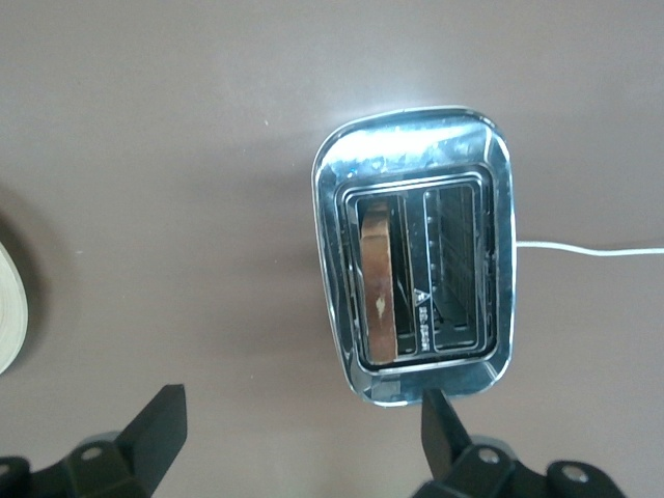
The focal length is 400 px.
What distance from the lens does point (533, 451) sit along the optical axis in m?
0.589

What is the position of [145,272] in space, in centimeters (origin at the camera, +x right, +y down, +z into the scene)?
(-24.4, 2.8, 51.5)

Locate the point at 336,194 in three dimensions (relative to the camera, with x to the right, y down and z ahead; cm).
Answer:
(0.1, -4.2, 30.3)

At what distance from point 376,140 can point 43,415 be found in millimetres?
624

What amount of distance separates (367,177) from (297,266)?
0.238 meters

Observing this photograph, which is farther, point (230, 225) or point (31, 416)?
point (31, 416)

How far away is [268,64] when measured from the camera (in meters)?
0.447

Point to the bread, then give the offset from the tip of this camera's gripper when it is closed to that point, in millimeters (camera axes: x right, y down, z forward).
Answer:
(377, 279), offset (40, -40, 112)

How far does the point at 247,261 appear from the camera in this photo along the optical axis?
510 mm

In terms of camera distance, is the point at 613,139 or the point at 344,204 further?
the point at 613,139

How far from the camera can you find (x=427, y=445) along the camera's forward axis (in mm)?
138

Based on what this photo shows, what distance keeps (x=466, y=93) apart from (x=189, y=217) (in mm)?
359

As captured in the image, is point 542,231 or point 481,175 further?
point 542,231

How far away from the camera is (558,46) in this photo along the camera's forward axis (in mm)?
439

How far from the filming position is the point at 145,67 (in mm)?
449

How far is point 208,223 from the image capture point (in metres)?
0.497

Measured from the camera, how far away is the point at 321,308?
527 mm

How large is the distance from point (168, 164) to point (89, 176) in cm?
9.9
